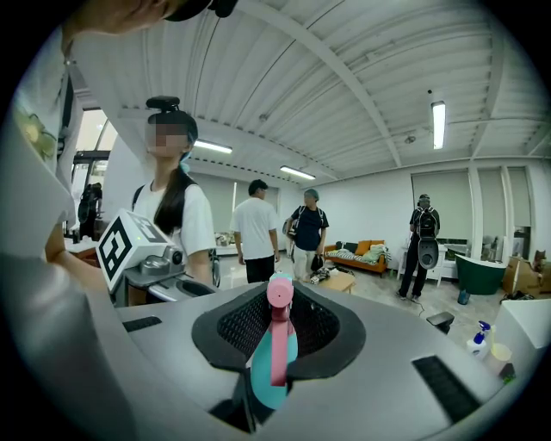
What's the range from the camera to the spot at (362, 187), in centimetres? The z-distance from the camera to the spot at (362, 187) is 334.1 centimetres.
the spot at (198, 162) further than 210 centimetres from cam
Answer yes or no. Yes
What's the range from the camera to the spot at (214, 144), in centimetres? In this image, the depth of the spot at (214, 144) is roughly 200.3 centimetres.
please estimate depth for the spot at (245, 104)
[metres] The camera sees the spot at (245, 104) at a depth of 1.460 metres.
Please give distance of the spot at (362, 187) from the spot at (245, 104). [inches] The 3D distance between the spot at (362, 187) and the spot at (245, 104) comes to 136.9 inches.
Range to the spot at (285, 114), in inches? From where the picture was taken, the spot at (285, 114) is about 65.9 inches away.
